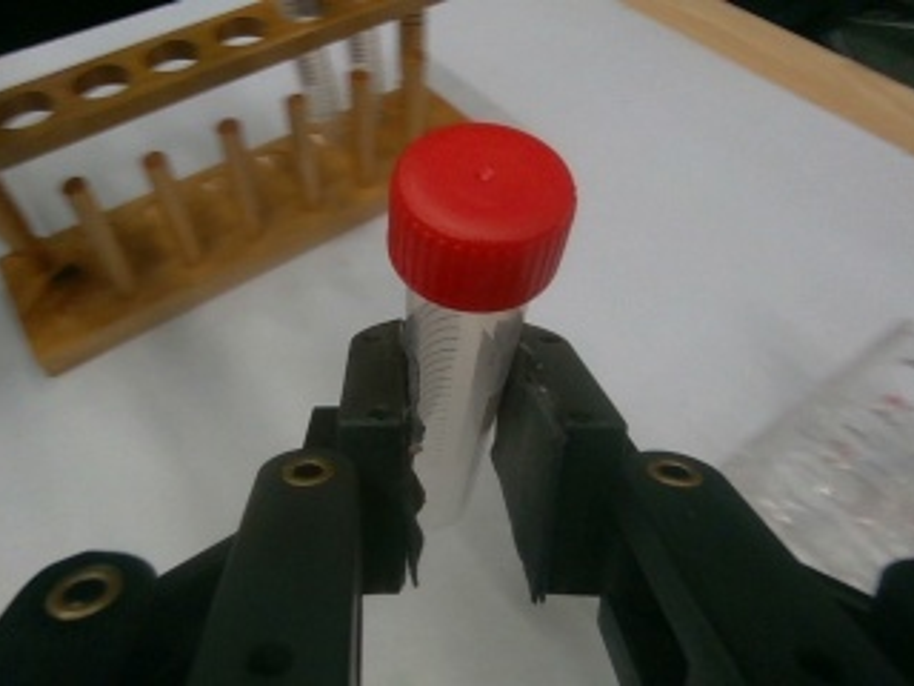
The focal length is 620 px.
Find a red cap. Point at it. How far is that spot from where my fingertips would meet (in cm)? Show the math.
Where the fingertips would meet: at (442, 378), depth: about 11.2 cm
Red cap: at (481, 184), depth: about 5.6 cm
Ahead = object depth - fingertip depth = 5.6 - 11.2 = -5.6 cm
Right of the fingertips: about -0.1 cm
Down from the fingertips: about -2.1 cm
Distance = sqrt(ahead^2 + right^2 + down^2) = sqrt((-5.6)^2 + (-0.1)^2 + (-2.1)^2) = 6.0 cm
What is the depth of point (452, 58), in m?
0.393
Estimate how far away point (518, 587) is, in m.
0.209
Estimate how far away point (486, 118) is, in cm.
35.7
